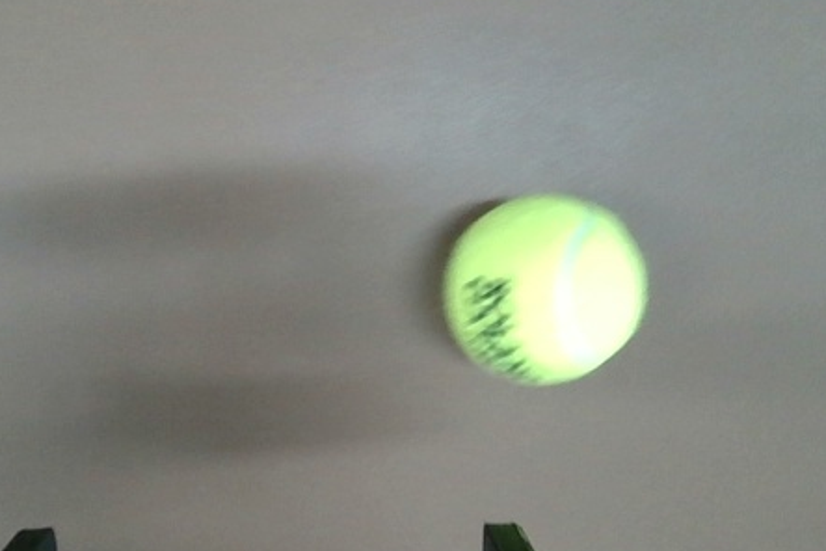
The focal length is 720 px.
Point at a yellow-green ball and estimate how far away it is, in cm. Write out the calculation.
Pixel: (544, 283)
Endpoints: (445, 290), (646, 290)
Span in pixels = 646 - 445 = 201 px
Real span ≈ 7.5 cm
Distance = focal length × real span / span in pixels = 720 × 7.5 / 201 = 26.9 cm
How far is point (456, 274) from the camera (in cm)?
28.5
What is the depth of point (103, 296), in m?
0.308
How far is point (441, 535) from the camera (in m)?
0.324
